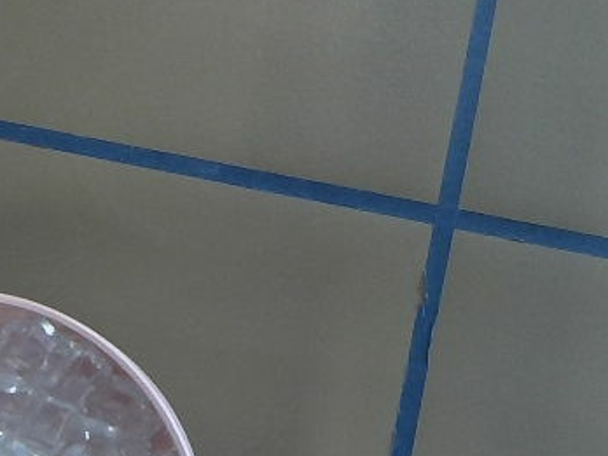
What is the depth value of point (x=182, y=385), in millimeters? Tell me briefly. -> Looking through the camera, point (x=182, y=385) is about 403 mm away.
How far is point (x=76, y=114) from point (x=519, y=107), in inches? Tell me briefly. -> Point (x=519, y=107) lies at a distance from point (x=76, y=114) of about 9.0 in.
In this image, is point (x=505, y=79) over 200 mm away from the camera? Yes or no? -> Yes
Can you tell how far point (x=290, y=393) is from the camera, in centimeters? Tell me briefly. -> Point (x=290, y=393) appears at a camera distance of 40.0 cm.
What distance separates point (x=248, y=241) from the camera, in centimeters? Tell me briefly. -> The distance between the lens and point (x=248, y=241) is 40.8 cm.
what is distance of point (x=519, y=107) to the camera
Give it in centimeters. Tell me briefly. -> Point (x=519, y=107) appears at a camera distance of 40.7 cm.
